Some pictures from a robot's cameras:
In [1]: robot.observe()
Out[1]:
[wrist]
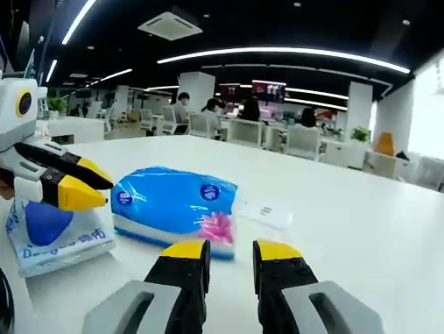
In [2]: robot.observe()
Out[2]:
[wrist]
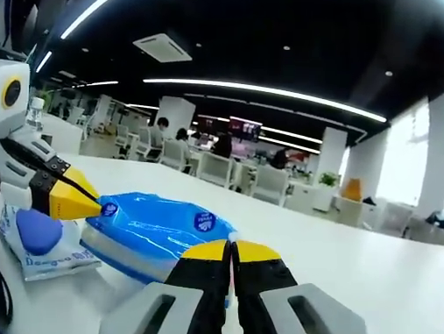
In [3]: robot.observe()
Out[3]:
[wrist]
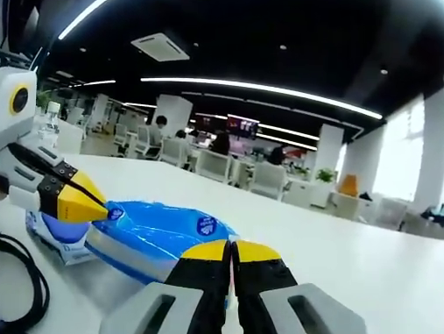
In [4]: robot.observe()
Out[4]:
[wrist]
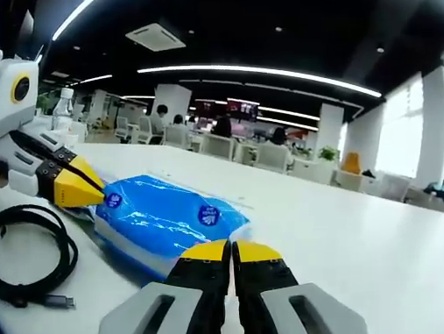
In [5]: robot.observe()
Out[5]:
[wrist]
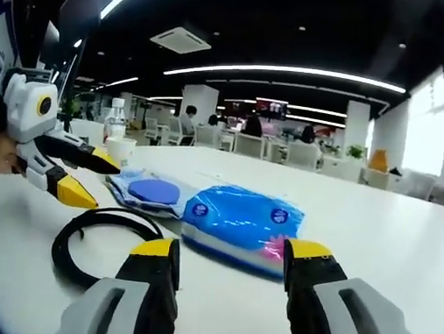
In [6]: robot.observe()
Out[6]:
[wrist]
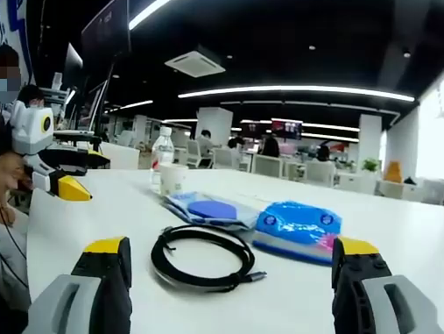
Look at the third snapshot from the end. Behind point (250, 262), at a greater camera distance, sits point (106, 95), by 4.52 meters.
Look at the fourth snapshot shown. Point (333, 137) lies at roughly 4.65 meters from the camera.
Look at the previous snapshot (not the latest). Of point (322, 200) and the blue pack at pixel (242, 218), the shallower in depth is the blue pack at pixel (242, 218).
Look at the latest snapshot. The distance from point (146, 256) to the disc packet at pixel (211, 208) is 0.20 meters.
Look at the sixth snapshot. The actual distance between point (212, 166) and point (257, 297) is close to 3.44 meters.
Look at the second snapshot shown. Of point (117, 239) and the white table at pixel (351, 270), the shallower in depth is point (117, 239).
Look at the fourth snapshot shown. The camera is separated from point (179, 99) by 4.81 meters.
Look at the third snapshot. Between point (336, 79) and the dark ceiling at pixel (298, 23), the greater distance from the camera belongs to point (336, 79).
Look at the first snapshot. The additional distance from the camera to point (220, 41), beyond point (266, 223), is 3.18 meters.
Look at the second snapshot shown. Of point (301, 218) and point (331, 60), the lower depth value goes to point (301, 218).
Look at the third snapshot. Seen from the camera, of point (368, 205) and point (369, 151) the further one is point (369, 151).
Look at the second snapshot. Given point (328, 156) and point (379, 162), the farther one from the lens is point (328, 156).
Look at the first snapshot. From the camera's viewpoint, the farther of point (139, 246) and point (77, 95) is point (77, 95).
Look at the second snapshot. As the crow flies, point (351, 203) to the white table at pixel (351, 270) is 3.15 meters.
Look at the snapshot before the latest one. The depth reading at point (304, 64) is 3.52 meters.
